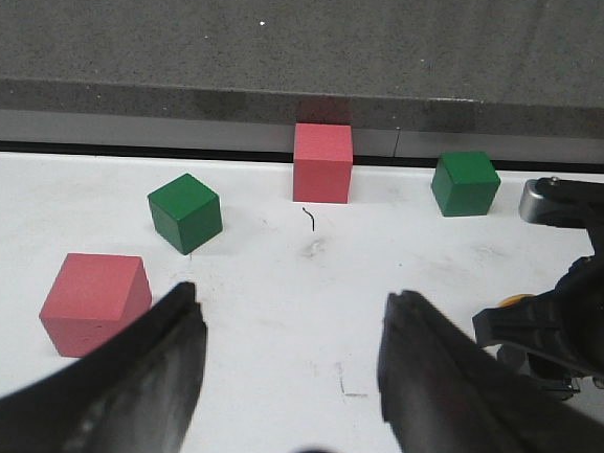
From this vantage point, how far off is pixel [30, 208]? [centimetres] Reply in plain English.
The photo places pixel [30, 208] at a depth of 53.0 cm.
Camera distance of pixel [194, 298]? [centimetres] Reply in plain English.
The z-distance from the camera to pixel [194, 298] is 10.8 cm.
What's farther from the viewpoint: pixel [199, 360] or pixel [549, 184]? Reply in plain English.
In terms of distance to the camera, between pixel [199, 360] and pixel [549, 184] the larger belongs to pixel [549, 184].
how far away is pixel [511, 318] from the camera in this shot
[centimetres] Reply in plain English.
Pixel [511, 318] lies at roughly 31.1 cm from the camera.
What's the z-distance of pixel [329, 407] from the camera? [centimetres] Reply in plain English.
The range from the camera to pixel [329, 407] is 39.9 cm.
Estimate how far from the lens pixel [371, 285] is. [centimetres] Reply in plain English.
Pixel [371, 285] is at a depth of 47.9 cm.
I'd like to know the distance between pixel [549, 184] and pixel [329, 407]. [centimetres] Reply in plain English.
Pixel [549, 184] and pixel [329, 407] sit about 22.5 cm from each other.
